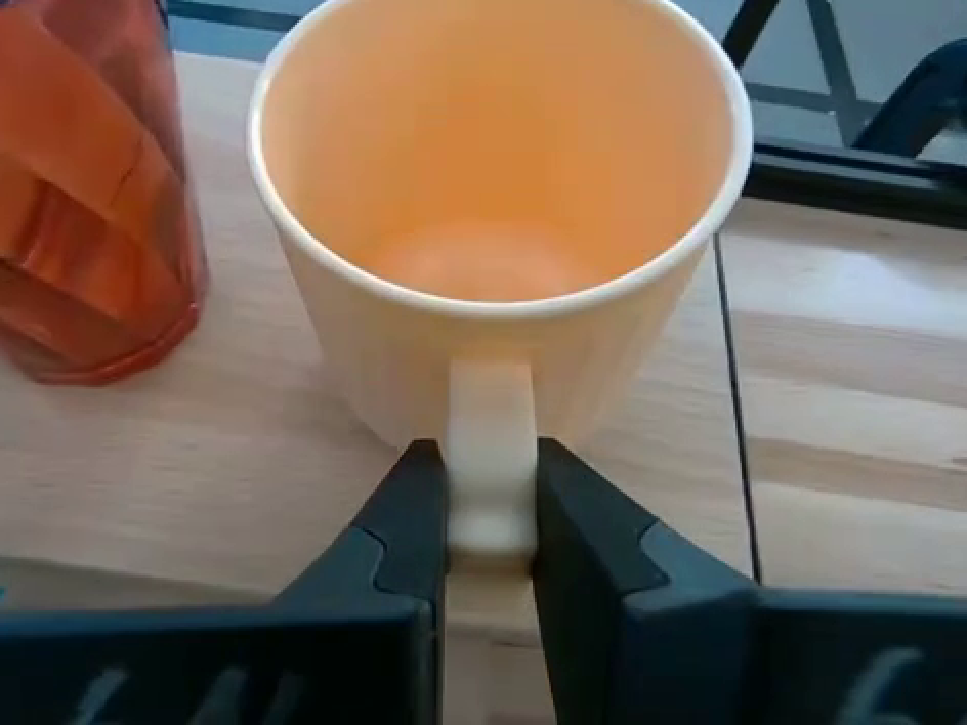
What is the remaining forward travel for the fingers to reach the red ribbed cup at x=3, y=173, in inches? Reply in plain English.
=> 1.0 inches in the pointing direction.
Is moving up or moving down in the wrist cam view what aims the gripper at the red ribbed cup at x=3, y=173? Reply in plain English.
=> Looks like up.
How far to the side of the end effector does the red ribbed cup at x=3, y=173 lie, in inches? Reply in plain English.
=> Around 3.4 inches to the left.
